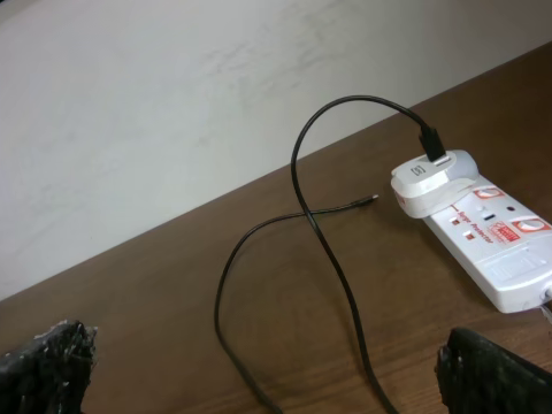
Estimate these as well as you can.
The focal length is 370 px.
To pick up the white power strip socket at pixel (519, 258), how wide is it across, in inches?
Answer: 2.7
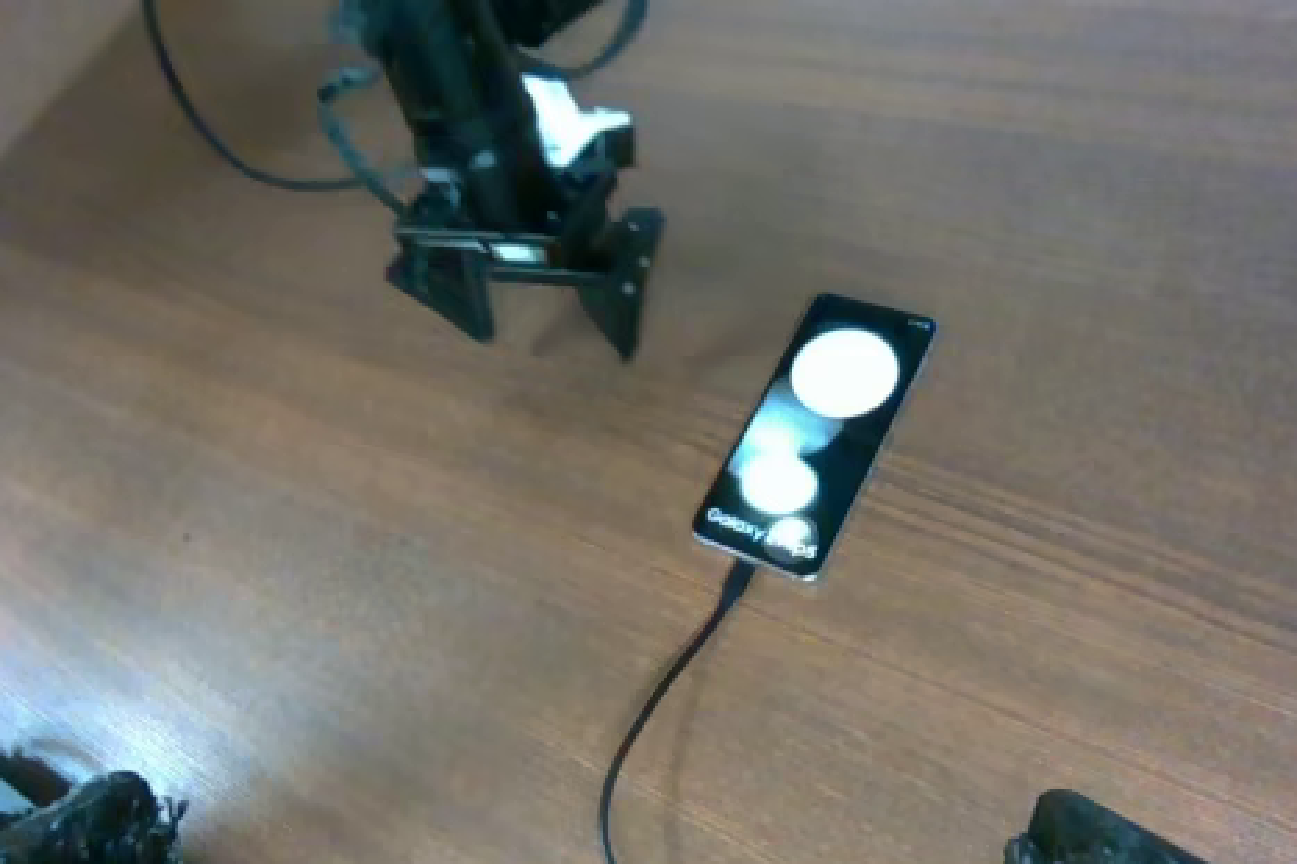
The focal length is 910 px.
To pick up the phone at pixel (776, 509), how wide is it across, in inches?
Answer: 2.6
